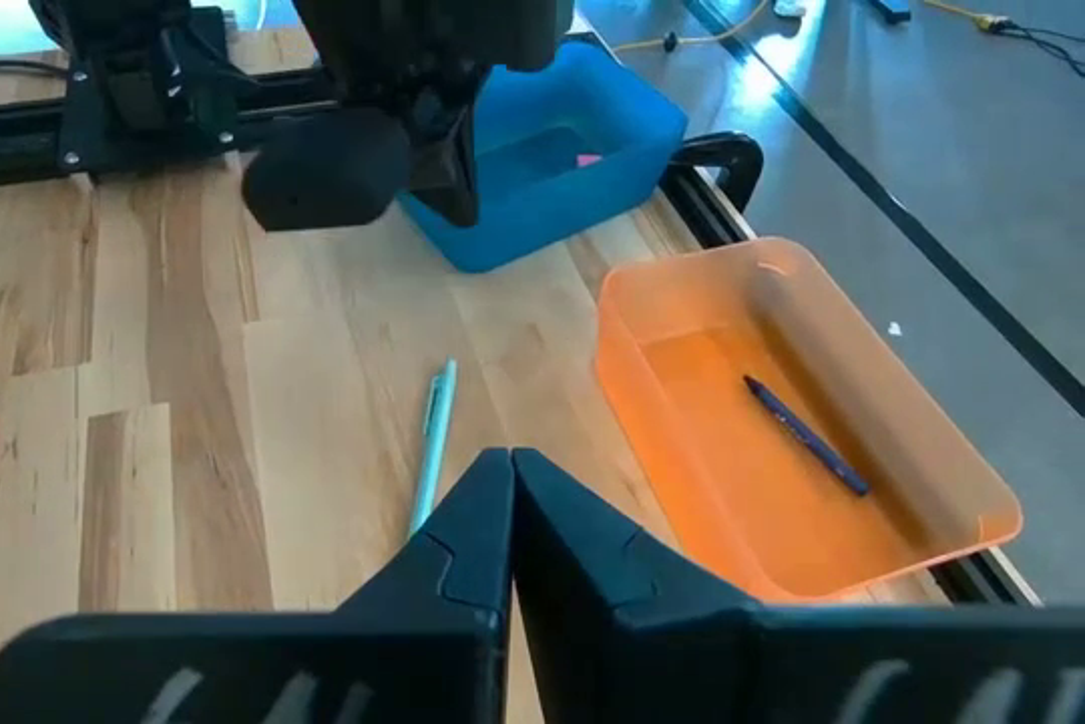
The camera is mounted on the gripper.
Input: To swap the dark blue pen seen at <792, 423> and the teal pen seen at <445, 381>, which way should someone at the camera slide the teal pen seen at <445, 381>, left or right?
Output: right
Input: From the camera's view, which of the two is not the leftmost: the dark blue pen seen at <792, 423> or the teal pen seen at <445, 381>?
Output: the dark blue pen
